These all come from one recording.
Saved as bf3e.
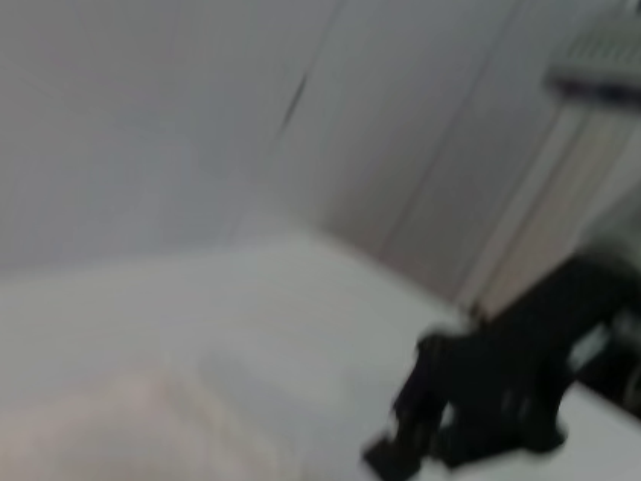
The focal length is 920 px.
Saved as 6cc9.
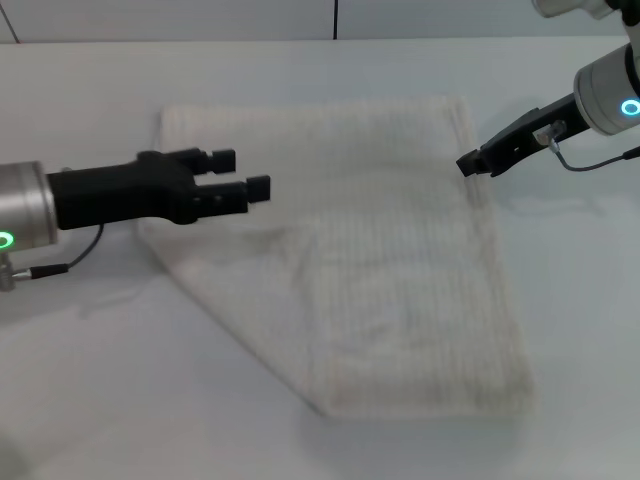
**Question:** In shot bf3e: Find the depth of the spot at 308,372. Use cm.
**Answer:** 59.5

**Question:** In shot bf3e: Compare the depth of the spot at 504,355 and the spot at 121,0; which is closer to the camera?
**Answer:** spot at 504,355

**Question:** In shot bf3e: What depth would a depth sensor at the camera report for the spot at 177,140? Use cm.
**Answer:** 58.0

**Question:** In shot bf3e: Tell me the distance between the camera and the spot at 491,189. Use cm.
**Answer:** 117.3

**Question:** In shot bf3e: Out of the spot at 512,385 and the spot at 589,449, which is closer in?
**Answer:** spot at 512,385

